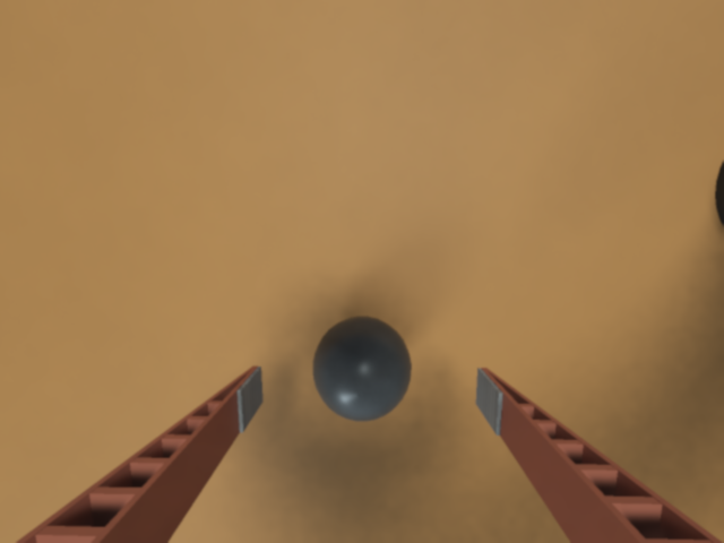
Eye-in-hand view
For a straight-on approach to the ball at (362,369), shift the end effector 0.3 centimeters left and 0.2 centimeters up.
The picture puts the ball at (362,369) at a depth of 12.7 centimeters.
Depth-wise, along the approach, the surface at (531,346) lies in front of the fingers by 6.3 centimeters.
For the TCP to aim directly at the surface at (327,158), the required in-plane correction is 2.6 centimeters left and 11.5 centimeters up.
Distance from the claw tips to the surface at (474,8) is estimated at 21.5 centimeters.
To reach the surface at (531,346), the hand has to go right.
